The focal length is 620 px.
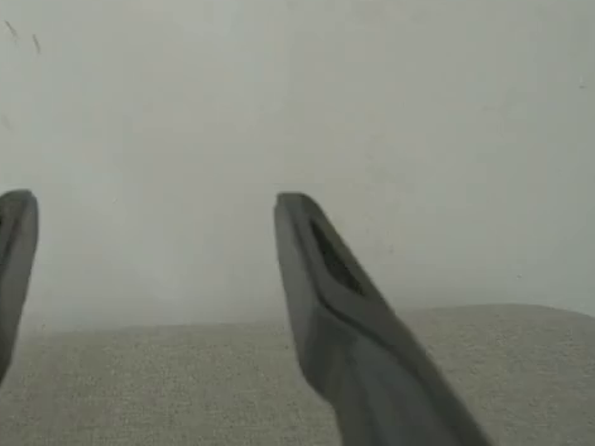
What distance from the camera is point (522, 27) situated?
51.1cm

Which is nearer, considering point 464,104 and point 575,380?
point 575,380

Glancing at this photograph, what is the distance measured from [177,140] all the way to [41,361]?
0.199 m

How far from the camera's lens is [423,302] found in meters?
0.622

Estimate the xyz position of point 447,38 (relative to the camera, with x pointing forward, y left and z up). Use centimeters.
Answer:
(50.4, -11.5, 14.4)

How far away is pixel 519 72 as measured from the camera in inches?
20.89

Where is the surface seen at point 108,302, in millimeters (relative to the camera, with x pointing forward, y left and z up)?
(562, 171, -74)

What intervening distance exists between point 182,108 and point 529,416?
30.3 cm

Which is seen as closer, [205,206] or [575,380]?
[575,380]

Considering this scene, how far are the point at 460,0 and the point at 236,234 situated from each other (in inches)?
10.20

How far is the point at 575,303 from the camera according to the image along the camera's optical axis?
650 mm

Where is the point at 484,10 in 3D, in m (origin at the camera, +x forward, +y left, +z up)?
(0.498, -0.142, 0.163)

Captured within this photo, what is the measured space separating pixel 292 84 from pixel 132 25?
13.5 cm

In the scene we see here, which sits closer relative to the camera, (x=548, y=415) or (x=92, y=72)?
(x=548, y=415)

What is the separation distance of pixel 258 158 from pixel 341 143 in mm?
69

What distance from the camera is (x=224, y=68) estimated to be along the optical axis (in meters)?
0.478

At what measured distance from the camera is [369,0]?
47.5 centimetres

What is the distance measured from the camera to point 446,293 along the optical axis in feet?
2.037

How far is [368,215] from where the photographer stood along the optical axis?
569 mm

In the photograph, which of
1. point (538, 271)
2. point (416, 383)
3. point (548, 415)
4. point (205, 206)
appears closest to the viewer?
point (416, 383)

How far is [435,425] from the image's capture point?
0.239ft

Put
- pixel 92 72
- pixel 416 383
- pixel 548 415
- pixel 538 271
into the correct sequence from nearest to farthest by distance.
pixel 416 383, pixel 548 415, pixel 92 72, pixel 538 271

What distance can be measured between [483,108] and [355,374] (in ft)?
1.615
